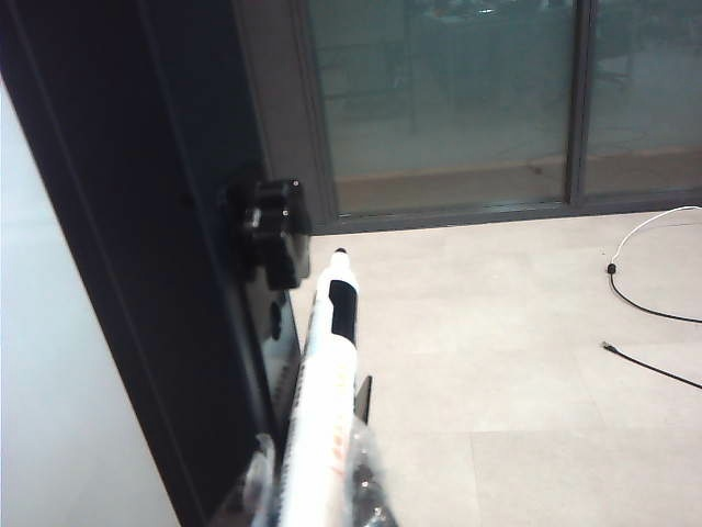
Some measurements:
In this image, the depth of the point at x=407, y=305 is roughly 1.69 m.
In terms of distance to the camera, between the point at x=320, y=414 and the point at x=546, y=183 the larger belongs to the point at x=546, y=183.
The z-distance from the camera to the point at x=621, y=181 is 2.10 m.
The point at x=341, y=109 is at a depth of 2.04 m.
From the viewpoint of this photo, the point at x=450, y=223 is 2.21 m away.
The point at x=561, y=215 has a depth from the camera of 2.17 m.
